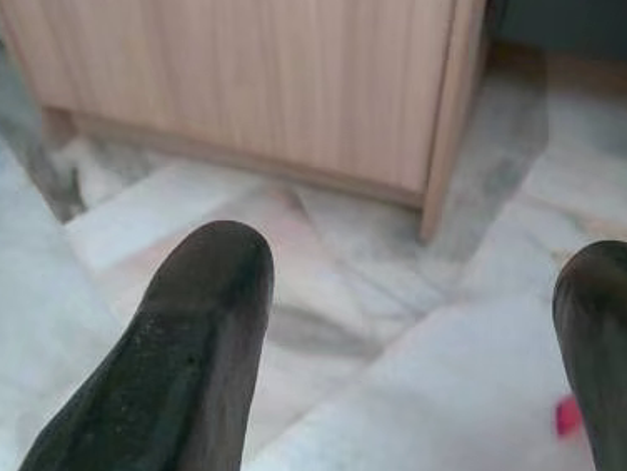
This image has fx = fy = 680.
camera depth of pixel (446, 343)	79.0 centimeters.
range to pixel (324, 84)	75.8 centimeters.
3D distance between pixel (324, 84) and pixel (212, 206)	26.5 centimeters.
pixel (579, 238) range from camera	88.8 centimeters.
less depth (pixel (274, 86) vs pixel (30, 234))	Pixel (274, 86).
